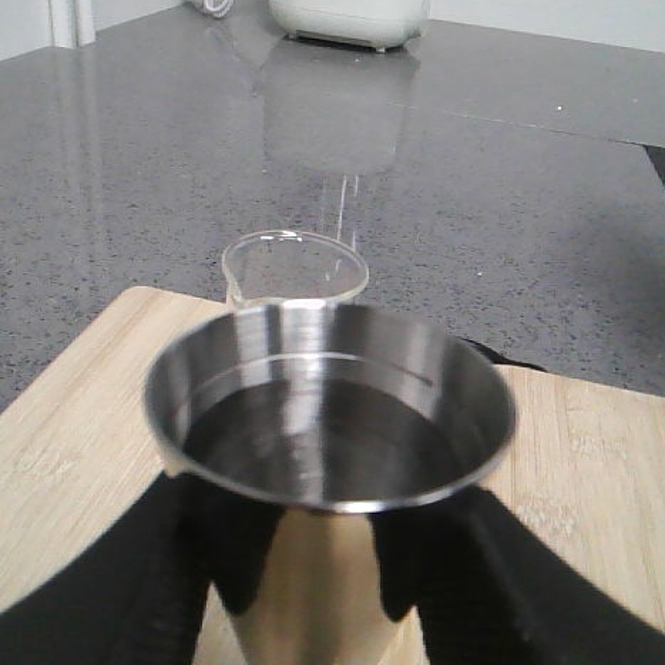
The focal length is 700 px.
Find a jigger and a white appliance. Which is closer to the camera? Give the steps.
Jigger: pixel (333, 410), depth ≈ 11.3 cm
White appliance: pixel (348, 9), depth ≈ 89.6 cm
Depths: 11.3 < 89.6
Closer to the camera: jigger
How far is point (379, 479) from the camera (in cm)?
10.8
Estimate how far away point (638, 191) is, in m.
0.575
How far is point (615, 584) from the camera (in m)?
0.211
